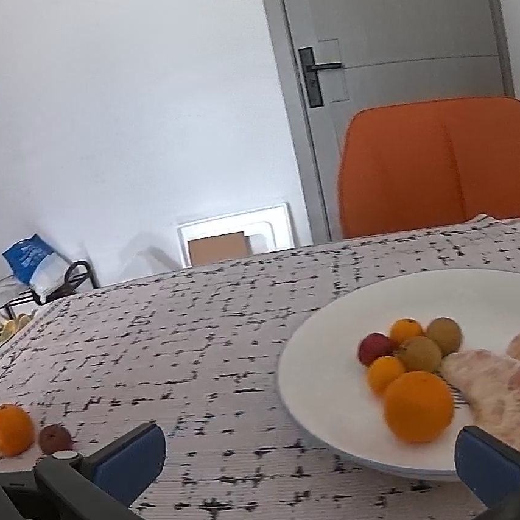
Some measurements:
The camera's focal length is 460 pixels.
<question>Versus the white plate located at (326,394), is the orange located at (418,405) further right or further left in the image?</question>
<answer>Right</answer>
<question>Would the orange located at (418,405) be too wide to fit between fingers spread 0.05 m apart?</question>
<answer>Nope</answer>
